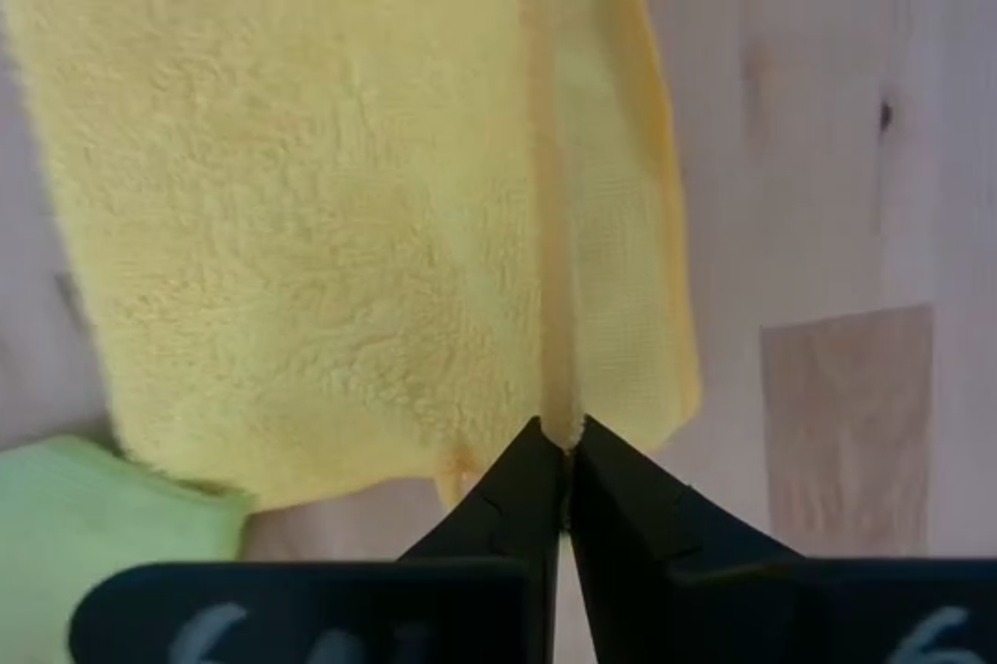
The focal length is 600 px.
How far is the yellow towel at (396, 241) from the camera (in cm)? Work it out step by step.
Real size ≈ 15.2 cm
Opposite edges: (71, 257), (682, 227)
Size in pixels = √((682 − 71)² + (257 − 227)²) = 612 px
Depth = focal length × real size / size in pixels = 600 × 15.2 / 612 = 14.9 cm
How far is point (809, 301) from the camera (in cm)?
15.6
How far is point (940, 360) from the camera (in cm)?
16.1
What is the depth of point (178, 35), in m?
0.133
